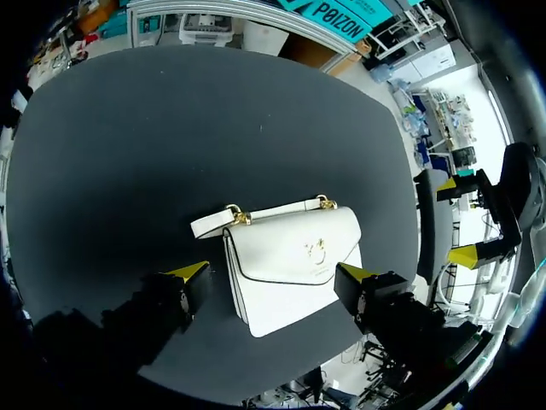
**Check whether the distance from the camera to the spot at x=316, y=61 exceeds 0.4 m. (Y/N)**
Y

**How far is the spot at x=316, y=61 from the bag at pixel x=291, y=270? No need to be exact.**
1.13 m

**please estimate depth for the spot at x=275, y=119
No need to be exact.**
0.29 m

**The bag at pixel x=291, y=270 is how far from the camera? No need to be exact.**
0.20 m

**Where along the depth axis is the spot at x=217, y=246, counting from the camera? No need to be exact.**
0.22 m

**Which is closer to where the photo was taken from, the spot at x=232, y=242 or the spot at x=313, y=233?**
the spot at x=232, y=242

